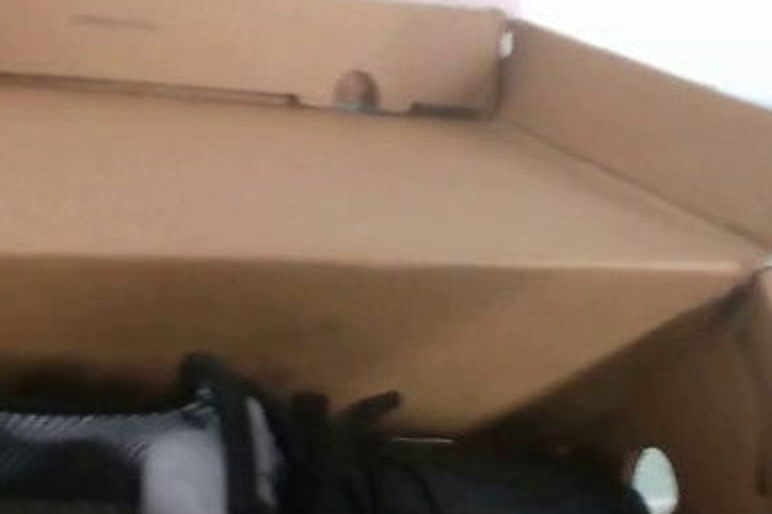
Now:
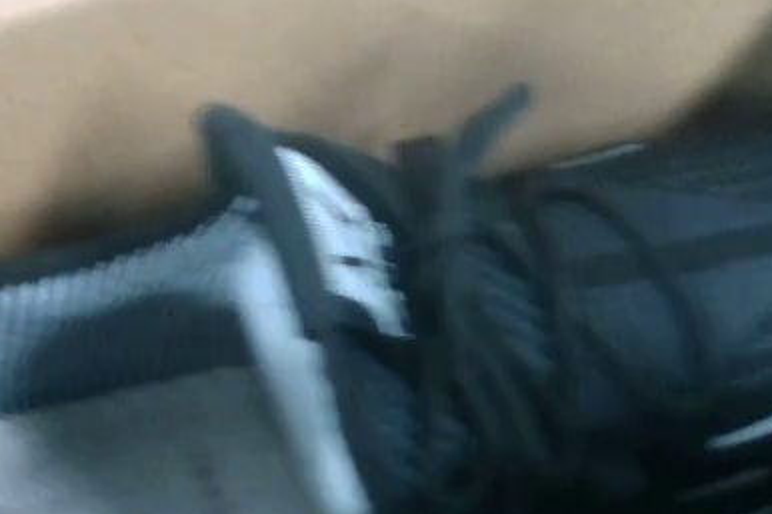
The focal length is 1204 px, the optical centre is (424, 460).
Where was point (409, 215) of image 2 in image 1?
[300, 450]
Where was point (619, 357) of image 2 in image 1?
out of view
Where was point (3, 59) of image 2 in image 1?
[70, 273]
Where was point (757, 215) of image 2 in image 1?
[516, 513]
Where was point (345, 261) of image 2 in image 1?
[260, 474]
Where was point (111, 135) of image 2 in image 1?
[111, 334]
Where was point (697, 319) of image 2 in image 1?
out of view
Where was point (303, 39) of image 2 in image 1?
[263, 316]
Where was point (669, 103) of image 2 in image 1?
[477, 418]
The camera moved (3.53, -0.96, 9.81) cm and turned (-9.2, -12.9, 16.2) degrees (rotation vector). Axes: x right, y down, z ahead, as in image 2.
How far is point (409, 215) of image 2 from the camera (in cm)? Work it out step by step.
In image 1: (300, 450)
Lens distortion: small
Without the rotation = (300, 450) rotated by (9.2, 12.9, -16.2) degrees = (544, 253)
Disparity in x = 544 - 409 = 135 px
Pixels from centre = 544 - 424 = 120 px
Depth = (focal length * move right - pixels from centre * move ahead) / disparity = (1204 * 3.53 - 120 * 9.81) / 135 = (4250.12 - 1177.2) / 135 = 3072.92 / 135 = 22.8 cm
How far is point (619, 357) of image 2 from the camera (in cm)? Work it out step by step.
In image 1: out of view, so can't triangulate
Estimated depth ~ 24.6 cm
